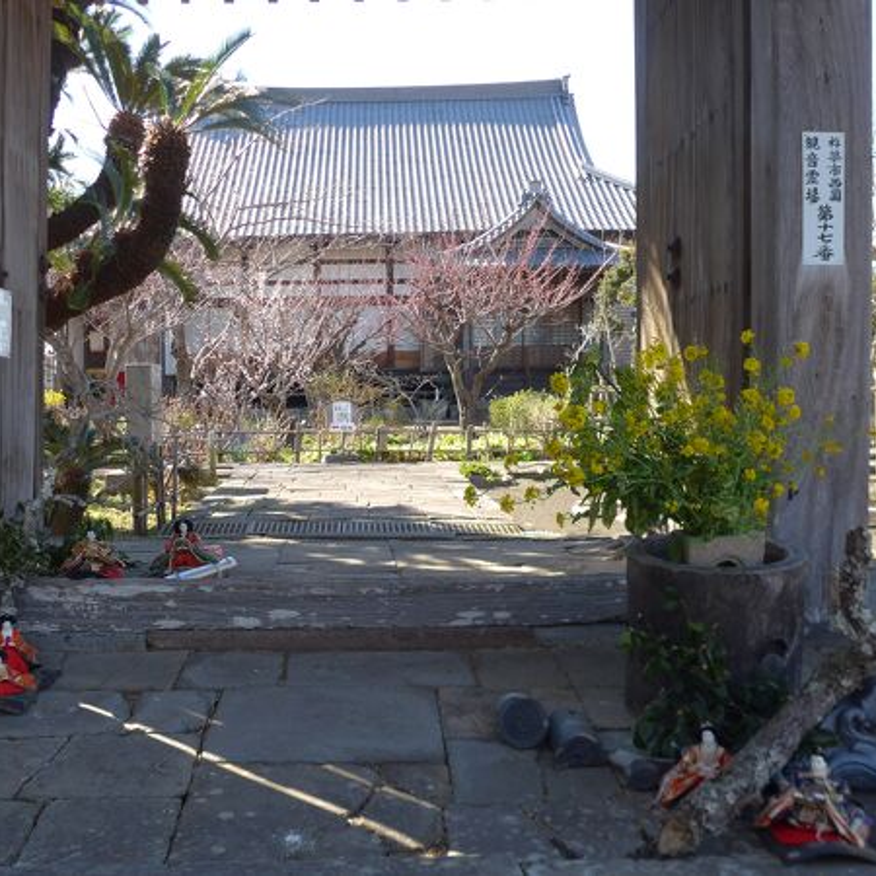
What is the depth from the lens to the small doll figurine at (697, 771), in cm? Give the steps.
Opposite edges: (716, 735), (659, 806)
Actual span across the line of sight ~ 26.4 cm
Apparent span = sqrt((716 - 659)**2 + (806 - 735)**2) = 91 px
Focal length ~ 1090 px
Depth = focal length * actual span / apparent span = 1090 * 26.4 / 91 = 316.2 cm
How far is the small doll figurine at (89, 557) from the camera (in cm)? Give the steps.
Opposite edges: (61, 566), (126, 566)
Actual span across the line of sight ~ 29.1 cm
Apparent span = 126 - 61 = 65 px
Depth = focal length * actual span / apparent span = 1090 * 29.1 / 65 = 488.0 cm
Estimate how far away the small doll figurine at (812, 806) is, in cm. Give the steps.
Opposite edges: (755, 820), (869, 820)
Actual span across the line of sight ~ 30.7 cm
Apparent span = 869 - 755 = 114 px
Depth = focal length * actual span / apparent span = 1090 * 30.7 / 114 = 293.5 cm
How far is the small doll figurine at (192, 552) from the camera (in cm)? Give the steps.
Opposite edges: (151, 562), (236, 562)
Actual span across the line of sight ~ 37.9 cm
Apparent span = 236 - 151 = 85 px
Depth = focal length * actual span / apparent span = 1090 * 37.9 / 85 = 486.0 cm
